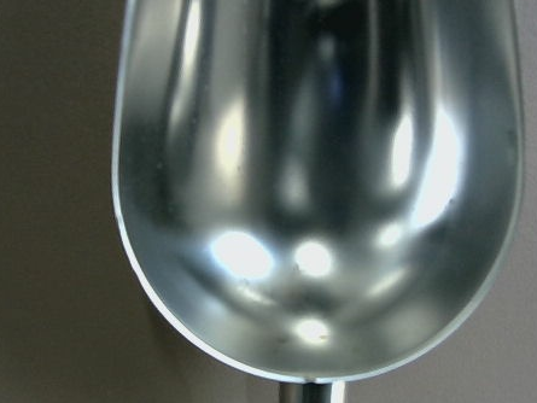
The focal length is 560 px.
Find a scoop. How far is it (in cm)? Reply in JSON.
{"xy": [317, 161], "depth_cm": 14.9}
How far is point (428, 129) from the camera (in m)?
0.152
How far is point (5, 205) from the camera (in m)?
0.169
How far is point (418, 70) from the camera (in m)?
0.150
